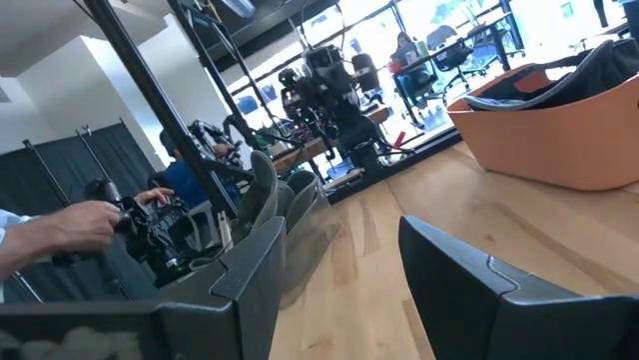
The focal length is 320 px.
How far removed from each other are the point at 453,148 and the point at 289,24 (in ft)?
12.927

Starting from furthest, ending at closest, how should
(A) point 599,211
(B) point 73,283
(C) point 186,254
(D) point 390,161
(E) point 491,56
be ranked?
(E) point 491,56 > (B) point 73,283 > (C) point 186,254 > (D) point 390,161 > (A) point 599,211

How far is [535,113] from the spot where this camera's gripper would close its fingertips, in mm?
351

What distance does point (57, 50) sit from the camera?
11.815ft

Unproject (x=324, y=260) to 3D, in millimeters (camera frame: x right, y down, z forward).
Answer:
(11, 134, 546)

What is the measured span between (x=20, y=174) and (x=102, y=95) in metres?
1.582

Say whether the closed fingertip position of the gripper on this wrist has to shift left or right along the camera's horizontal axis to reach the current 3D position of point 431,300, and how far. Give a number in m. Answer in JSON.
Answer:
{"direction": "right", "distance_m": 0.019}

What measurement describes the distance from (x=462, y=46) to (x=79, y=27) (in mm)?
4546

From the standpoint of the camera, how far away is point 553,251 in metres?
0.325

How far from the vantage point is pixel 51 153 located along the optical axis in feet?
8.790

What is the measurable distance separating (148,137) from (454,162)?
380.6cm

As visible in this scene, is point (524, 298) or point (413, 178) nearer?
point (524, 298)

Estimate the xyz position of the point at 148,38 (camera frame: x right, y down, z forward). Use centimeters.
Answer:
(-220.4, -183.5, 416.9)

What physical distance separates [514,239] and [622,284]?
4.29 inches

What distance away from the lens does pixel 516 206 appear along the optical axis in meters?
0.418

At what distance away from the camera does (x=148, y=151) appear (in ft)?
12.092

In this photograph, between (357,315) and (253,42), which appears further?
(253,42)

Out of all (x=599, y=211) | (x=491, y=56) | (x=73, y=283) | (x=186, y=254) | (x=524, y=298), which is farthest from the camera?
(x=491, y=56)

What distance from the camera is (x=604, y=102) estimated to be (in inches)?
12.60

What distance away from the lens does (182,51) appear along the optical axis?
4.122 meters

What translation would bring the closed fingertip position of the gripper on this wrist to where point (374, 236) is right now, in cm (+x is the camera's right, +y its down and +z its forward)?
(8.1, 7.3, 42.3)

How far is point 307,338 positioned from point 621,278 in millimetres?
314

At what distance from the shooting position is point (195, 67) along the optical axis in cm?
415.3

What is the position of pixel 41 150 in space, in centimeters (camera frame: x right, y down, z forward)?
(-225.9, -24.5, 262.1)

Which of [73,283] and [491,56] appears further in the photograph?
[491,56]

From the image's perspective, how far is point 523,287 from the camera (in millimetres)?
61

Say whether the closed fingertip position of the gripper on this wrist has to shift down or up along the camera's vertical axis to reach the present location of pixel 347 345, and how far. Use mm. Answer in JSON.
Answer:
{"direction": "down", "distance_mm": 161}
